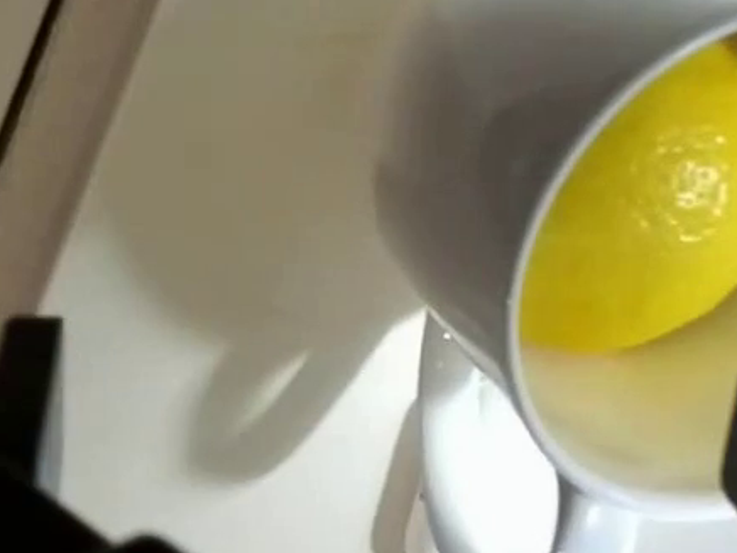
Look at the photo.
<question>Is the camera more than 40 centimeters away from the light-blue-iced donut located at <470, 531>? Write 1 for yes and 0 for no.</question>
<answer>Not in frame</answer>
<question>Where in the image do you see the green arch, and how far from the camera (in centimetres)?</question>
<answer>Not in view</answer>
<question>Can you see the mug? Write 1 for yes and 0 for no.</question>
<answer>1</answer>
